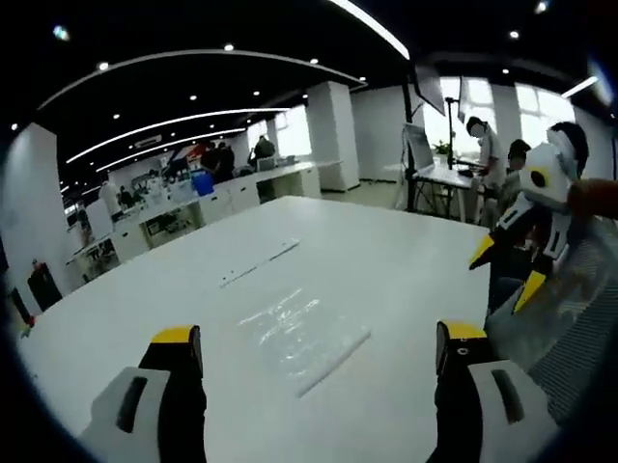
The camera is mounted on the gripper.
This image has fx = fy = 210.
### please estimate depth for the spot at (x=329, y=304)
40.7 cm

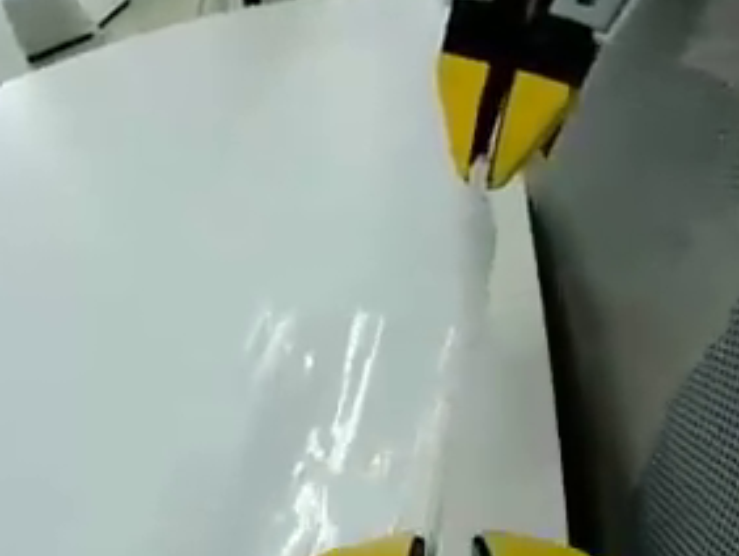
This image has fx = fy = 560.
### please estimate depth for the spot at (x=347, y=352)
30.7 cm

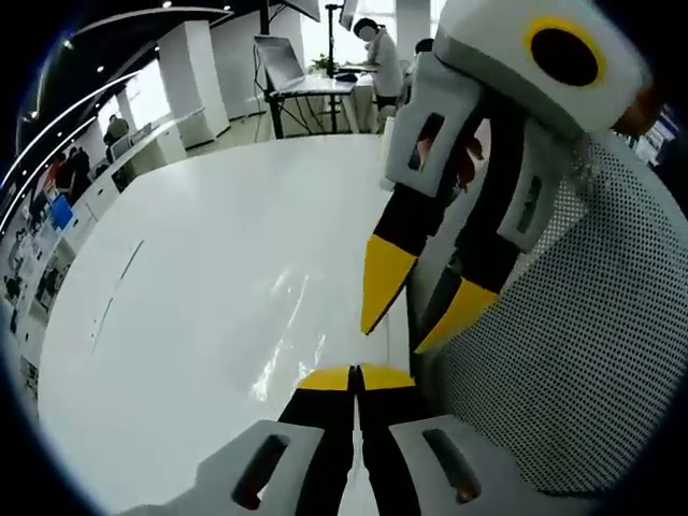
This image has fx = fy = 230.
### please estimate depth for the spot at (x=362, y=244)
33.2 cm

